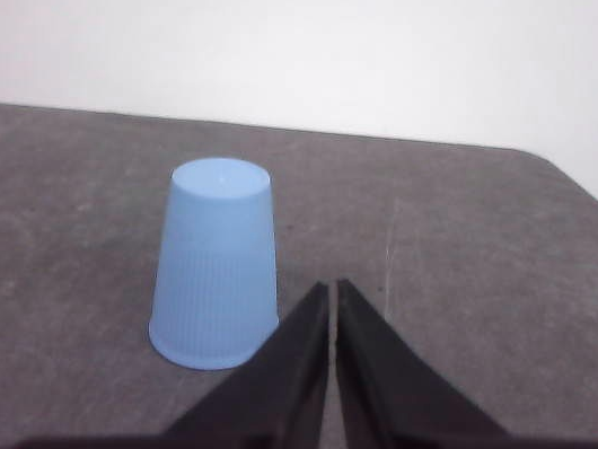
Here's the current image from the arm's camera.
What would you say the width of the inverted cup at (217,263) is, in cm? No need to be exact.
7 cm
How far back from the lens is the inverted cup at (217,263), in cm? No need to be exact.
29 cm
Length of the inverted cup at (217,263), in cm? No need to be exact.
13 cm
